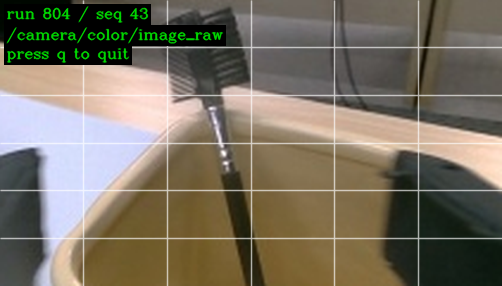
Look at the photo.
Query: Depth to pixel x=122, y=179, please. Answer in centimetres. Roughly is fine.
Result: 14 cm
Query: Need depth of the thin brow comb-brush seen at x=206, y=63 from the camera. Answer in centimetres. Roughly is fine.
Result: 16 cm
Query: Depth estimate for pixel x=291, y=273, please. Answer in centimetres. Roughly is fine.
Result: 19 cm
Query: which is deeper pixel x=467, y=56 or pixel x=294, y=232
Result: Pixel x=467, y=56
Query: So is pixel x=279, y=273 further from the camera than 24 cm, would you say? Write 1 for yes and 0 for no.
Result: 0
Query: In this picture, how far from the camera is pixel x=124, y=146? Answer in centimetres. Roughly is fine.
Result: 33 cm
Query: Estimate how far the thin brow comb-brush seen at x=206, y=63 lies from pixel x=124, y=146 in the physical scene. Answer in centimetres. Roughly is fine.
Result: 19 cm
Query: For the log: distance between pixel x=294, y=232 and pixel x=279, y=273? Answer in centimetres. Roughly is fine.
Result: 2 cm
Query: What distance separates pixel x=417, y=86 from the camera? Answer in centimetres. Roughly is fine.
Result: 147 cm
